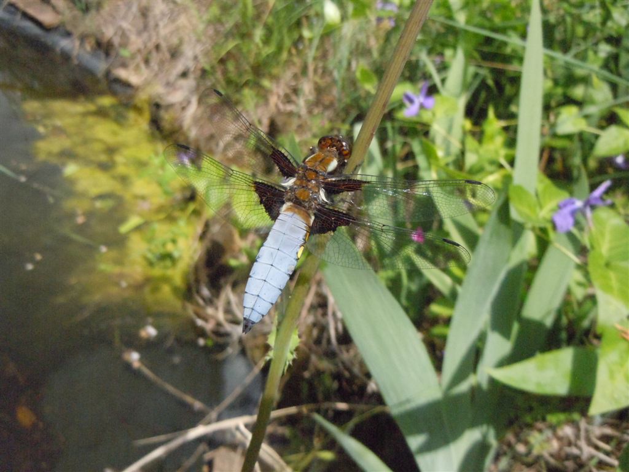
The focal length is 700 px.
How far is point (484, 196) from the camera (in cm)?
15.2
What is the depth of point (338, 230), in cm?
15.1
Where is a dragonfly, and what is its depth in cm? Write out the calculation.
Position in the image: (317, 205)
Edge pixels: (169, 162), (468, 253)
Apparent size = sqrt((468 - 169)^2 + (253 - 162)^2) = 313 px
Physical size ≈ 6.9 cm
Distance from the camera = focal length * physical size / apparent size = 700 * 6.9 / 313 = 15.4 cm
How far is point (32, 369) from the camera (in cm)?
22.1
